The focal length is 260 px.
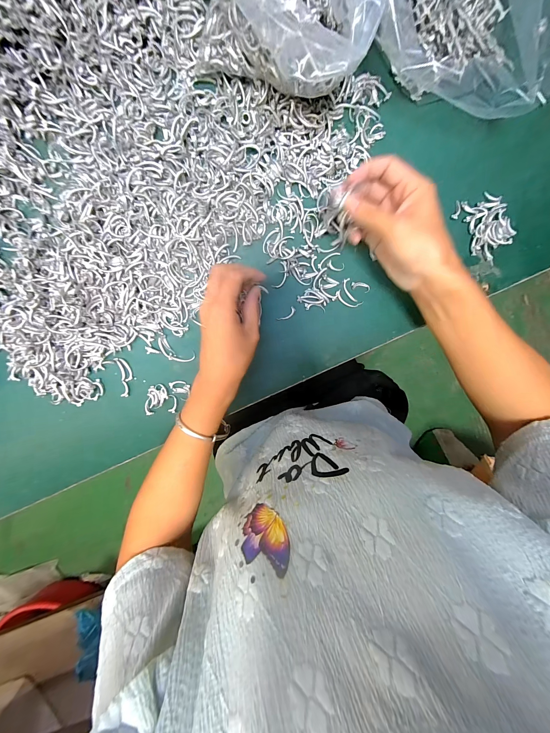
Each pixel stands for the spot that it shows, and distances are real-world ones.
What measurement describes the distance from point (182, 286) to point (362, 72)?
0.993 feet

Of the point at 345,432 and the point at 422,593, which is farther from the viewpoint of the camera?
the point at 345,432

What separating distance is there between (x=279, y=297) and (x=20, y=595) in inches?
71.39

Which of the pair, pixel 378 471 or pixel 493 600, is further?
pixel 378 471

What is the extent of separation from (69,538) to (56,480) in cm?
135.7

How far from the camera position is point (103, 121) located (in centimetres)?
28.6

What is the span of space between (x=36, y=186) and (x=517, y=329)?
1523 millimetres

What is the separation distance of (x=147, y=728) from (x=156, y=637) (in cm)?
5.1

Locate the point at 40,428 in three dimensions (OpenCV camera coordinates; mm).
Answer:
(-307, 81, 341)

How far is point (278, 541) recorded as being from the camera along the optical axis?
0.613 feet

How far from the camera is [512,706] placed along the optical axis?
0.12m

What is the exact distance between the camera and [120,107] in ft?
0.93

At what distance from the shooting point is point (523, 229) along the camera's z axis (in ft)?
0.98

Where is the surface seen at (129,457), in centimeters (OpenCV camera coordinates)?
(-19.1, 11.9, 34.1)

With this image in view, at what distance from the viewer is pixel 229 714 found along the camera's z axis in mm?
141

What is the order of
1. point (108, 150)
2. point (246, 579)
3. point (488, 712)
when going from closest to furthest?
point (488, 712) → point (246, 579) → point (108, 150)

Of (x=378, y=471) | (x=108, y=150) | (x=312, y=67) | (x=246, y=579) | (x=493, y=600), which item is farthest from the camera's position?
(x=108, y=150)

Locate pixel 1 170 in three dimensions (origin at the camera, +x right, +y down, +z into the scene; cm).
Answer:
(-30.4, -21.8, 29.0)

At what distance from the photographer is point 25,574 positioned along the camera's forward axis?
3.842 feet

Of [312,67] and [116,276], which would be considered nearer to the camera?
[312,67]

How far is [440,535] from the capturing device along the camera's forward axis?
0.546 feet

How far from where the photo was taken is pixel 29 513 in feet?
3.84

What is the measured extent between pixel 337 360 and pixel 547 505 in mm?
215
